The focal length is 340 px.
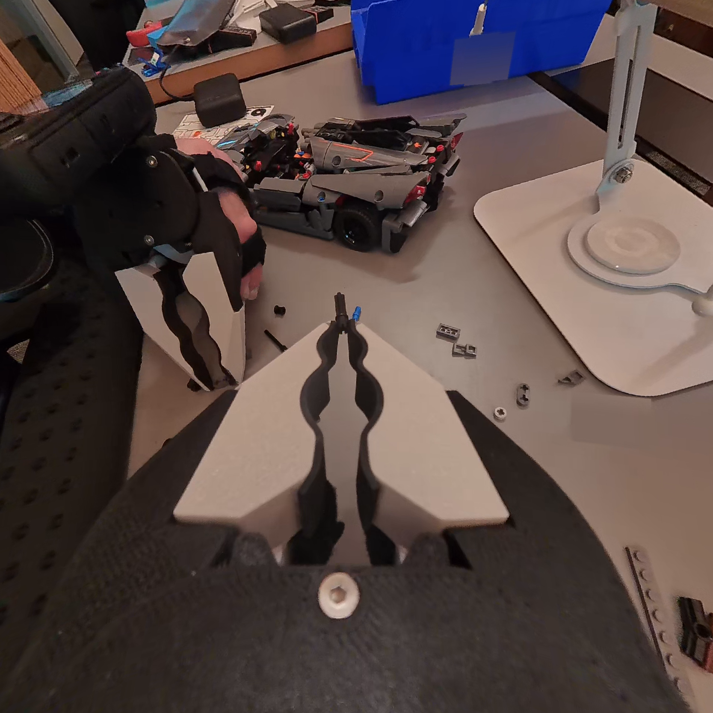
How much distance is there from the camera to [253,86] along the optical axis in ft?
1.855

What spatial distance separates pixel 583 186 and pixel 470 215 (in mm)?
104

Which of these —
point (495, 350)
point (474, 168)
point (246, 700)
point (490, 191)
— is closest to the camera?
point (246, 700)

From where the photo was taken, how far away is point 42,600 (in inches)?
7.18

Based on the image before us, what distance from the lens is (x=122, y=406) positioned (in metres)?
0.255

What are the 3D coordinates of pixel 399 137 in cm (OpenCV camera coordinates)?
(3.3, -17.5, 27.7)

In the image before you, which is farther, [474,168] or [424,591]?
[474,168]

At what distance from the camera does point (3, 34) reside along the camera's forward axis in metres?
2.668

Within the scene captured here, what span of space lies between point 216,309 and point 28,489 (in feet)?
0.562

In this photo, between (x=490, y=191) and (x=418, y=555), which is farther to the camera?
(x=490, y=191)

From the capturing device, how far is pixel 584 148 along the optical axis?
0.364 metres

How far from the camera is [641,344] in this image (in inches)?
9.44

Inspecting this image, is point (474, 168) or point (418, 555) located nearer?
point (418, 555)

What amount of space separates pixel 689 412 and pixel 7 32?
15.665 feet

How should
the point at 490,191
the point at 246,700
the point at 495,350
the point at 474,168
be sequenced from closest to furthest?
the point at 246,700 → the point at 495,350 → the point at 490,191 → the point at 474,168

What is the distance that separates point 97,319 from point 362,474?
31.7 centimetres

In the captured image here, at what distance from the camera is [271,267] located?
33.2cm

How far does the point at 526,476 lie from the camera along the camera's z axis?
73 millimetres

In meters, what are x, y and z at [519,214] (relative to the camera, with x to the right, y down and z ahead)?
(0.148, -0.130, 0.321)

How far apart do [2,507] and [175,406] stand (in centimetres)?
11.9

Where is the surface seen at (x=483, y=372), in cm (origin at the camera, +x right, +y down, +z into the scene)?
(8.9, 1.1, 24.7)

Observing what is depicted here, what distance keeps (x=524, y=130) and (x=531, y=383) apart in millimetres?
321

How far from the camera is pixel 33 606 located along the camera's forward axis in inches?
7.16
